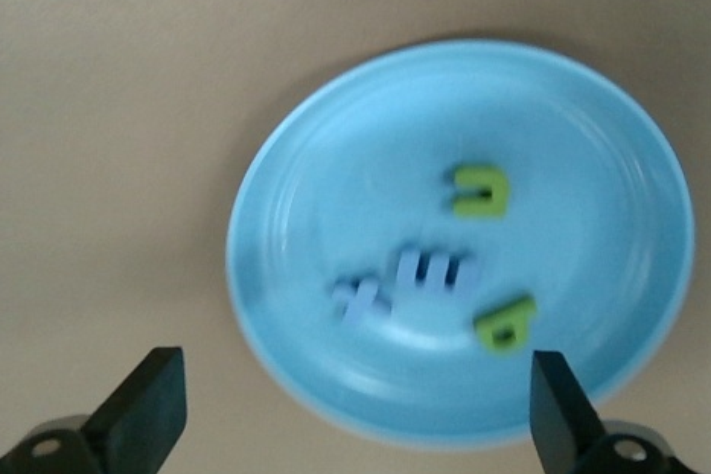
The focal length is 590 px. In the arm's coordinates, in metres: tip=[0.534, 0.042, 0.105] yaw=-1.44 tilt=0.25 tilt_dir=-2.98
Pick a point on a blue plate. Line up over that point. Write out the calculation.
Blue plate: at (347, 191)
Where the gripper would land: (369, 215)
Offset right in the image: about -0.009 m
Offset up in the image: about 0.012 m
Image right, in the arm's axes = (cos(yaw), sin(yaw)) = (cos(-1.44), sin(-1.44)) = (0.130, -0.991)
Image up, in the arm's axes = (-sin(yaw), cos(yaw)) = (0.991, 0.130)
Move = offset right * image right + offset up * image up = -0.009 * (0.130, -0.991) + 0.012 * (0.991, 0.130) = (0.011, 0.010) m
Goal = tip + move = (0.534, 0.042) + (0.011, 0.010) = (0.545, 0.052) m
Length of the move = sqrt(0.011^2 + 0.010^2) = 0.015 m
Lined up before moving (within 0.02 m)? 0.015 < 0.02, so yes
